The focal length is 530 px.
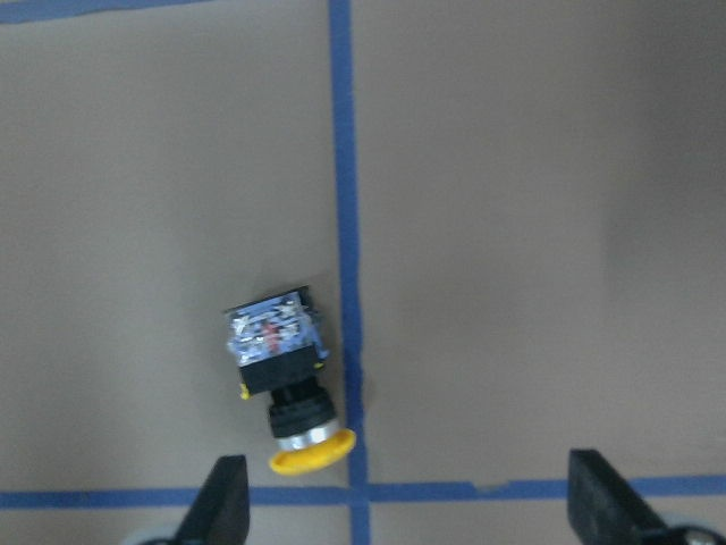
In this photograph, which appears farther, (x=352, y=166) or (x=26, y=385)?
(x=26, y=385)

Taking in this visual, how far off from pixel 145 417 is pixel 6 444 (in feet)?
0.25

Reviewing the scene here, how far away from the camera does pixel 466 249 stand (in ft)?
0.77

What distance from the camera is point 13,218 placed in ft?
0.83

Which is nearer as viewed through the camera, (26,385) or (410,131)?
(410,131)

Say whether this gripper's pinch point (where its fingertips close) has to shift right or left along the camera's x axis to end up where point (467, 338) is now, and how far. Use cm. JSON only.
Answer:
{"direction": "right", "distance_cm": 3.5}

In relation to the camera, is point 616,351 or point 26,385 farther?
point 26,385

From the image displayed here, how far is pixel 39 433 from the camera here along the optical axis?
262 millimetres

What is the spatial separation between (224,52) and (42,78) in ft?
0.29

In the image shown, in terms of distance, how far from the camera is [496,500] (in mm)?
246

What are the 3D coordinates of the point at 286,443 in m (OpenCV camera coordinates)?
(-0.033, 0.071, 0.221)

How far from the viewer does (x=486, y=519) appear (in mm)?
247

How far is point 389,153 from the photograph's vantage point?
0.770 feet

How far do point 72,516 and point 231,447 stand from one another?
0.304 ft

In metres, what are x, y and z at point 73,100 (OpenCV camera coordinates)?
(-0.136, -0.081, 0.245)

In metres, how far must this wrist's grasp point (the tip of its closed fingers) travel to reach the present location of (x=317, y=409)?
0.07

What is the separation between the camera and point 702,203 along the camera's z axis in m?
0.23

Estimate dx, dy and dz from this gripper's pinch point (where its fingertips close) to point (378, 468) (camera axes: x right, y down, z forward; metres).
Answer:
(-0.006, 0.034, 0.089)

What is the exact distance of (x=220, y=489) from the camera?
0.12 m

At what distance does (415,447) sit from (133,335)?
5.70 inches

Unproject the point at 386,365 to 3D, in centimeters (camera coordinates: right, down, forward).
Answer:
(1.0, 4.2, 24.4)

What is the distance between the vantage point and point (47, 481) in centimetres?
26.4

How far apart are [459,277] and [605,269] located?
63mm

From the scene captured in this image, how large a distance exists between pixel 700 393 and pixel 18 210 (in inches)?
12.88

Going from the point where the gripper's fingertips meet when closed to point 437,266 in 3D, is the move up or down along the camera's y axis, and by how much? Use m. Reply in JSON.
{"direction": "up", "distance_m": 0.061}
